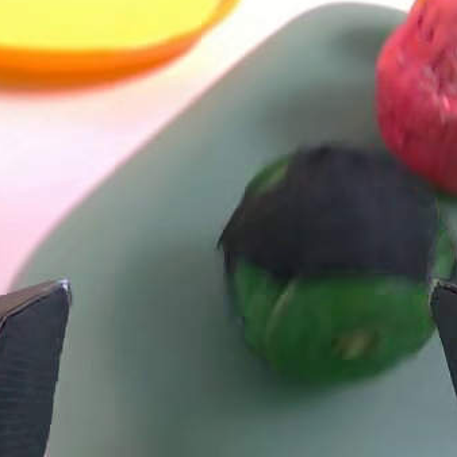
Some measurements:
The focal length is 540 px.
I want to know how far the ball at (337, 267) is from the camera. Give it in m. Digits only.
0.120
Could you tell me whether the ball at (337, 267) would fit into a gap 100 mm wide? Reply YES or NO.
YES.
